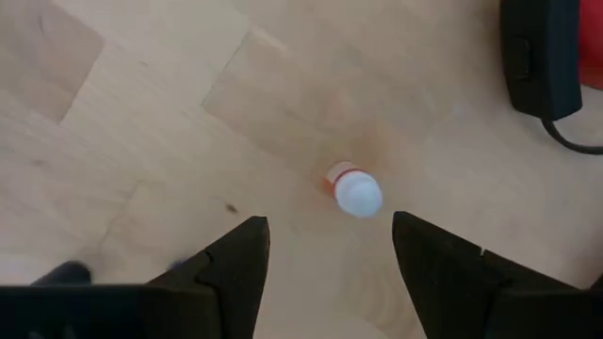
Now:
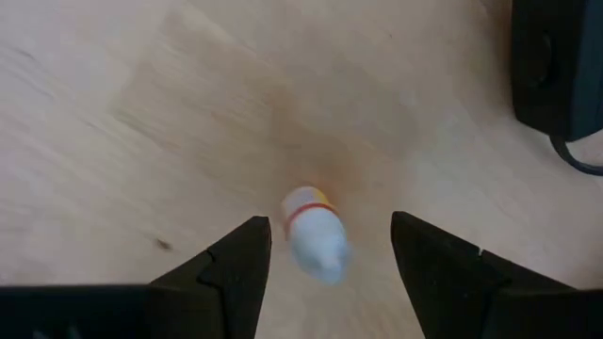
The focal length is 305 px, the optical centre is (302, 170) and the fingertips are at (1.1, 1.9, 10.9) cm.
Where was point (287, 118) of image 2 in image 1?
[331, 109]
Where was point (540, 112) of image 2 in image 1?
[529, 100]
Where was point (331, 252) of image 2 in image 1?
[367, 207]
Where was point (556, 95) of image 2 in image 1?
[538, 83]
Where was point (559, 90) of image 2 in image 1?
[540, 79]
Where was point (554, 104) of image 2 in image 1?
[538, 93]
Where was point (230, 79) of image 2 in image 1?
[288, 81]
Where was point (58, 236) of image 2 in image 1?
[152, 202]
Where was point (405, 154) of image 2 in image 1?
[423, 138]
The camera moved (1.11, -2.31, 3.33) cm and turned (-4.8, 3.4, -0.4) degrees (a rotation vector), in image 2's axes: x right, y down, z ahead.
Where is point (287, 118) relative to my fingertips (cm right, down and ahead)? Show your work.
Same point in image 1: (331, 109)
Lens distortion: small
Corrected for the turn = (331, 109) rotated by (4.8, -3.4, 0.4) degrees = (314, 82)
Parallax in y = 82 - 118 = -36 px
Pixels from centre = 82 - 170 = -88 px
Depth = (focal length * move down - pixels from centre * move ahead) / parallax = (305 * (-2.31) - (-88) * 3.33) / (-36) = (-704.55 - (-293.04)) / (-36) = -411.51 / (-36) = 11.4 cm
Right of the camera = (x - centre x) * depth / focal length = (287 - 302) * 11.4 / 305 = -0.6 cm
Down from the camera = (y - centre y) * depth / focal length = (118 - 170) * 11.4 / 305 = -1.9 cm
From the fingertips = (right, down, depth) - fingertips = (-0.6, -1.9, 11.4) - (1.1, 1.9, 10.9) = (-1.7, -3.8, 0.5) cm
Between the fingers? no
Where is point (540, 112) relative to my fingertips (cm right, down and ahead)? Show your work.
Same point in image 1: (529, 100)
Lens distortion: small
Corrected for the turn = (529, 100) rotated by (4.8, -3.4, 0.4) degrees = (507, 78)
Parallax in y = 78 - 112 = -34 px
Pixels from centre = 78 - 170 = -92 px
Depth = (focal length * move down - pixels from centre * move ahead) / parallax = (305 * (-2.31) - (-92) * 3.33) / (-34) = (-704.55 - (-306.36)) / (-34) = -398.19 / (-34) = 11.7 cm
Right of the camera = (x - centre x) * depth / focal length = (540 - 302) * 11.7 / 305 = 9.1 cm
Down from the camera = (y - centre y) * depth / focal length = (112 - 170) * 11.7 / 305 = -2.2 cm
From the fingertips = (right, down, depth) - fingertips = (9.1, -2.2, 11.7) - (1.1, 1.9, 10.9) = (8.0, -4.1, 0.8) cm
Between the fingers? no
